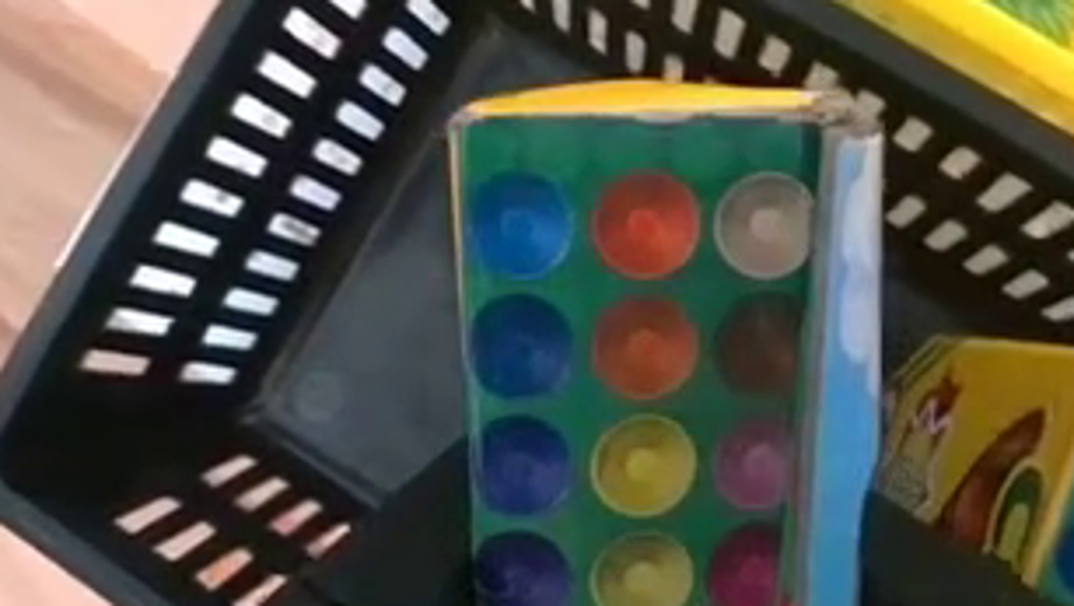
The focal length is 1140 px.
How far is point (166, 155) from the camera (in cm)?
15.0
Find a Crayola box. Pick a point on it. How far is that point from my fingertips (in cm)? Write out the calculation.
Where the fingertips would meet: at (644, 484), depth ≈ 10.9 cm
Crayola box: at (666, 204), depth ≈ 7.6 cm
Ahead = object depth - fingertip depth = 7.6 - 10.9 = -3.3 cm
Right of the fingertips ≈ -0.2 cm
Down from the fingertips ≈ -2.4 cm
Straight-line distance = sqrt(ahead^2 + right^2 + down^2) = sqrt((-3.3)^2 + (-0.2)^2 + (-2.4)^2) = 4.1 cm
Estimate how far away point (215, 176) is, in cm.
16.0
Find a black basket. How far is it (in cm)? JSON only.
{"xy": [222, 401], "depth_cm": 19.1}
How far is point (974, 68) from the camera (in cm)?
13.7
